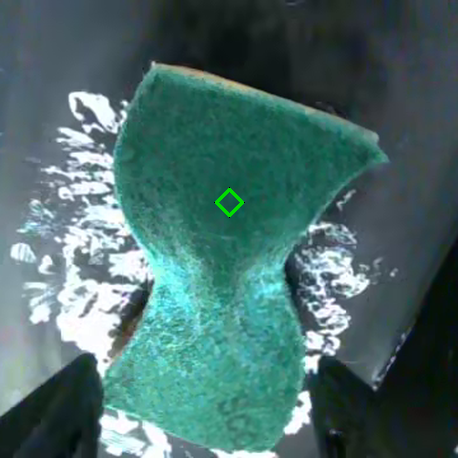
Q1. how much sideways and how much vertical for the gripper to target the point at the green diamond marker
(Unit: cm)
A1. Right by 0.7 cm / up by 3.0 cm

